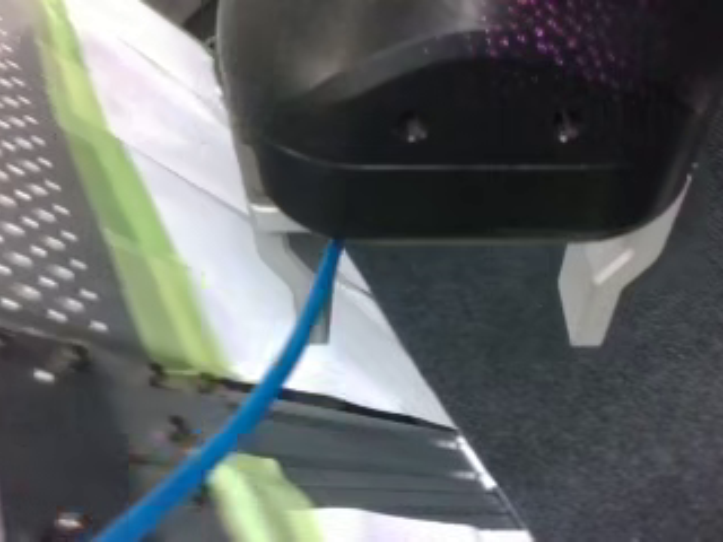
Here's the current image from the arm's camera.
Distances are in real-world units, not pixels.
**how far the point at column 541, row 493 from the point at column 604, row 473
A rough figure will do. Use a full sentence.**
The 3D distance between the point at column 541, row 493 and the point at column 604, row 473 comes to 2 inches.

**Distance from camera to the point at column 134, row 473: does it exceed 5 inches? (yes/no)**
yes

**I want to know how far the point at column 398, row 292 is from the camera. A rough figure will do. Use a full sentence.**
The point at column 398, row 292 has a depth from the camera of 27 inches.

**I'd like to know the distance between the point at column 389, row 416 and the point at column 134, row 473. A rough figure will do. Use a full sentence.**
The distance of the point at column 389, row 416 from the point at column 134, row 473 is about 10 inches.

**Checking: how far is the point at column 541, row 493 from my camera right now? A rough figure will do. Use a full sentence.**
The point at column 541, row 493 appears at a camera distance of 21 inches.

**Report the depth value at the point at column 389, row 416. A rough figure will do. Use a full sentence.**
Measured from the camera, the point at column 389, row 416 is 19 inches away.

**Kindly provide the distance between the point at column 563, row 509 and the point at column 468, row 488. A rough figure will do. Use a full sentence.**
The segment joining the point at column 563, row 509 and the point at column 468, row 488 has a length of 3 inches.

